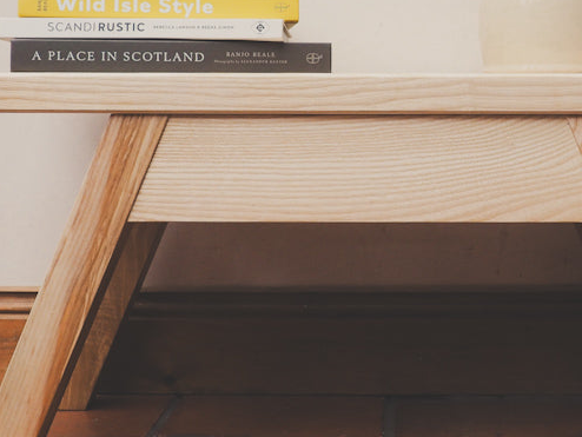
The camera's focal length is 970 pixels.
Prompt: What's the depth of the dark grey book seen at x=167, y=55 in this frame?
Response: 84.8 cm

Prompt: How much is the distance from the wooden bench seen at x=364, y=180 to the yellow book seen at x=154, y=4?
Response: 25.4 cm

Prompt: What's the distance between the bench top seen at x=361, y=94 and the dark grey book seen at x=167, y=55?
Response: 18.8 cm

